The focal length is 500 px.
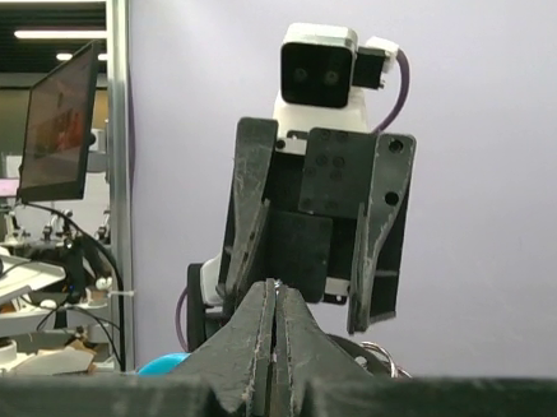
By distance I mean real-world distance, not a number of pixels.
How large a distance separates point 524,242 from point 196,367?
31.47 inches

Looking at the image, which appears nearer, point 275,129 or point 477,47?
point 275,129

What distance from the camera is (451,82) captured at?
76.8 cm

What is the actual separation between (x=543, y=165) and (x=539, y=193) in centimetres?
4.3

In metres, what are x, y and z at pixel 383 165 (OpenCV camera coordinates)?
(0.055, -0.023, 0.266)

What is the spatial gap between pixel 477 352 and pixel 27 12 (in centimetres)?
445.4

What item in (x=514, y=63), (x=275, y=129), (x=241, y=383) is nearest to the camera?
(x=241, y=383)

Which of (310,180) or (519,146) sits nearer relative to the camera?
(310,180)

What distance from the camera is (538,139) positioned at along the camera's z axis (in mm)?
765

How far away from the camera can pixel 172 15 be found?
78.0 centimetres

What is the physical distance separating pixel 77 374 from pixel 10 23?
4276 millimetres

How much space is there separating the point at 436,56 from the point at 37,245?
412.9 cm

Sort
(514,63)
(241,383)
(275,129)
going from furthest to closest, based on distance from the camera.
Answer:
(514,63), (275,129), (241,383)

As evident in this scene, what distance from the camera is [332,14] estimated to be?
0.77m

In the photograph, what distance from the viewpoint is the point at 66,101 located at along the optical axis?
70.2 centimetres

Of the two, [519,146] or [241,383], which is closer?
[241,383]

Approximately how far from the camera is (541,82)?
760 mm

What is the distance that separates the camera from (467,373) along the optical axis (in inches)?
30.91

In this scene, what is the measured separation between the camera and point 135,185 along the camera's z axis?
2.591 feet

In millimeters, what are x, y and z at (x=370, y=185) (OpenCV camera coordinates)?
(49, -12, 270)

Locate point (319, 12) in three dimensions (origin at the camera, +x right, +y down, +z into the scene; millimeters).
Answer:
(62, -296, 770)

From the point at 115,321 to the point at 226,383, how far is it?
762 millimetres

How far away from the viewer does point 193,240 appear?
2.586ft
